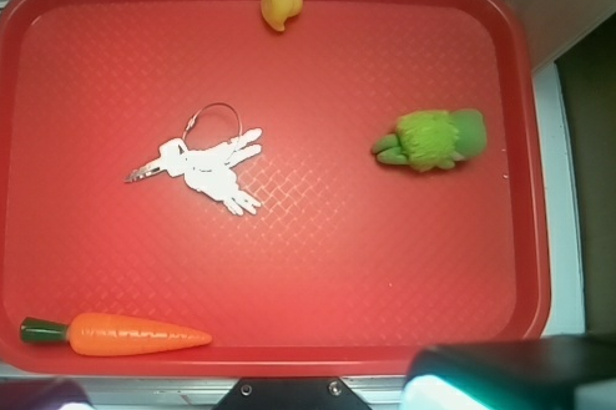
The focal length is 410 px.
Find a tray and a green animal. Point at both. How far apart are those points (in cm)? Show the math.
Tray: pixel (377, 305), depth ≈ 29.7 cm
Green animal: pixel (432, 138), depth ≈ 27.6 cm
Gap across the image ≈ 12.0 cm
Depth gap = 29.7 − 27.6 = 2.1 cm
Straight-line distance = √(gap across the image² + depth gap²) = √(12.0² + 2.1²) = 12.2 cm
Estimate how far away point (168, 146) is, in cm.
30.4
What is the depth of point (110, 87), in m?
0.308
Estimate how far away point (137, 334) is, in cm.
27.2
